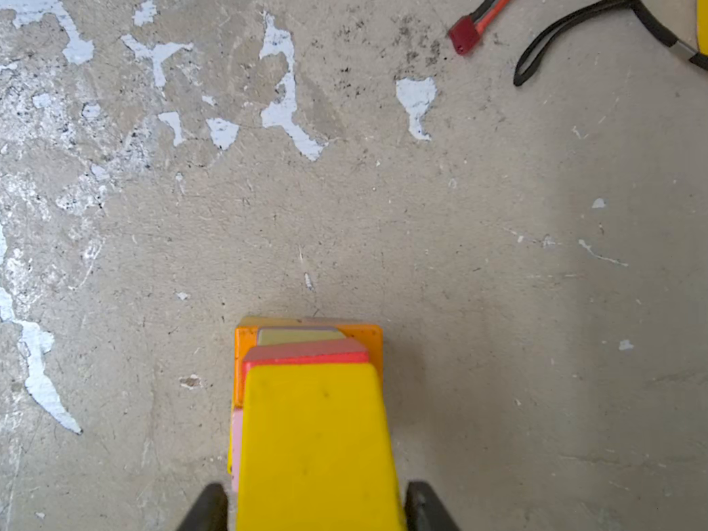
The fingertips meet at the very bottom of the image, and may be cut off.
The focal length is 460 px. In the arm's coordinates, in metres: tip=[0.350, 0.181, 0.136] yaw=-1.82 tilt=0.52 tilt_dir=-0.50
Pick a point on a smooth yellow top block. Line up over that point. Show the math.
Smooth yellow top block: pixel (317, 423)
Going straight down, the gripper lands at: (309, 512)
Error right in the image: about 0.002 m
Error up in the image: about 0.018 m
Image right, in the arm's axes = (cos(yaw), sin(yaw)) = (cos(-1.82), sin(-1.82)) = (-0.247, -0.969)
Image up, in the arm's axes = (-sin(yaw), cos(yaw)) = (0.969, -0.247)
Move = error right * image right + error up * image up = 0.002 * (-0.247, -0.969) + 0.018 * (0.969, -0.247) = (0.017, -0.006) m
Goal = tip + move = (0.350, 0.181) + (0.017, -0.006) = (0.367, 0.175) m
Length of the move = sqrt(0.017^2 + (-0.006)^2) = 0.018 m
Lined up before moving (within 0.02 m)? 0.018 < 0.02, so yes
